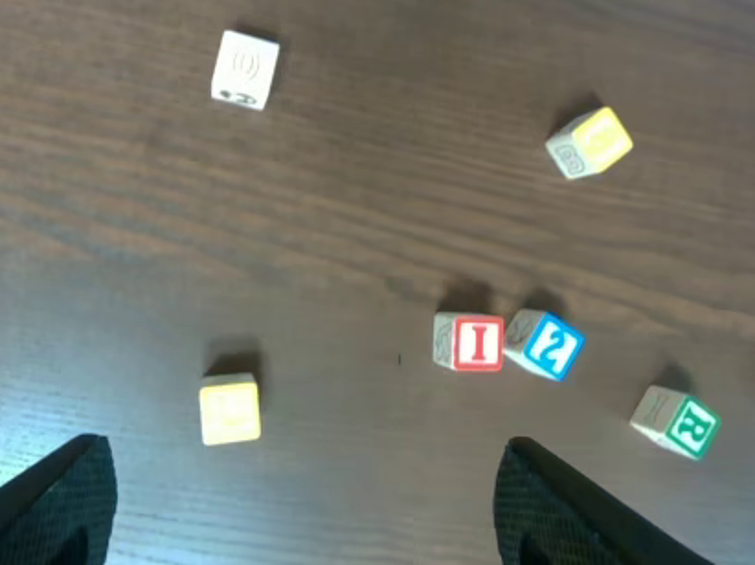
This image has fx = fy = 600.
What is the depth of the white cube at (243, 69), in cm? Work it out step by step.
Real span ≈ 3.1 cm
Edge pixels: (215, 63), (272, 77)
Apparent span = √((272 − 215)² + (77 − 63)²) = 59 px
Depth = focal length × real span / apparent span = 600 × 3.1 / 59 = 31.5 cm
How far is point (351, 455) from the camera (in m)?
0.353
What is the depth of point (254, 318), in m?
0.345
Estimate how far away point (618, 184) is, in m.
0.384
